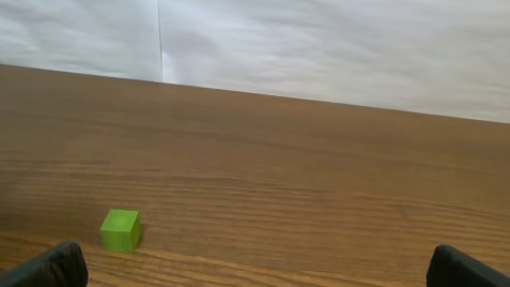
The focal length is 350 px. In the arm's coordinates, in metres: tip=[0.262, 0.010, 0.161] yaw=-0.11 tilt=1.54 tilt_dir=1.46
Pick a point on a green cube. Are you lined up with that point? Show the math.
Green cube: at (121, 230)
Going straight down, the gripper lands: below the image
Offset right in the image ~ -0.110 m
Offset up in the image ~ 0.158 m
Image right, in the arm's axes = (cos(yaw), sin(yaw)) = (cos(-0.11), sin(-0.11)) = (0.994, -0.110)
Image up, in the arm's axes = (-sin(yaw), cos(yaw)) = (0.110, 0.994)
Move = offset right * image right + offset up * image up = -0.110 * (0.994, -0.110) + 0.158 * (0.110, 0.994) = (-0.092, 0.169) m
New position = tip + move = (0.262, 0.010) + (-0.092, 0.169) = (0.170, 0.179) m
Length of the move = sqrt((-0.092)**2 + 0.169**2) = 0.192 m
Lined up (within 0.02 m)? 0.192 >= 0.02, so no
